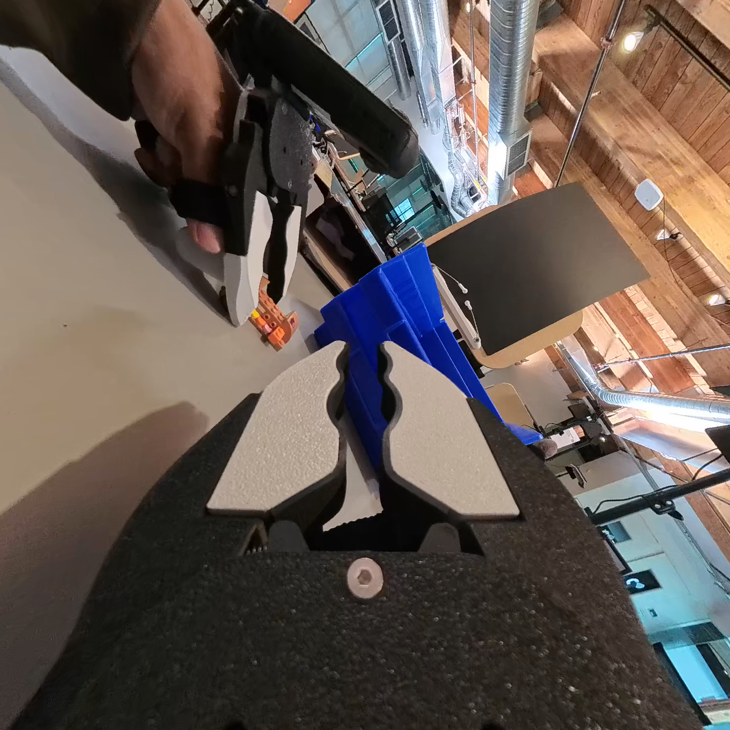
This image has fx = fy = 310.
Estimate the camera's range to the black-topped table at 529,261.
A. 26.6 inches B. 13.5 inches
A
From this vantage point, how far off is the model at 274,327?
A. 10.4 inches B. 19.5 inches
A
From this vantage point, how far off is point 261,25?
A. 6.8 inches B. 3.4 inches
A
In this image, which is closer: point 156,123 or point 513,514?
A. point 513,514 B. point 156,123
A
I'd like the distance from the camera to point 643,642.
A. 3.5 inches B. 1.9 inches C. 1.0 inches D. 0.5 inches
B
In terms of depth, which comes first from the camera: point 718,261 or point 117,225?
A. point 117,225 B. point 718,261
A
Depth to point 701,150, please.
A. 326.5 inches B. 184.2 inches C. 103.9 inches D. 58.6 inches
C
How far off is the model at 274,327 from the black-topped table at 529,261?
A. 25.0 inches B. 3.7 inches C. 13.2 inches D. 7.0 inches
A
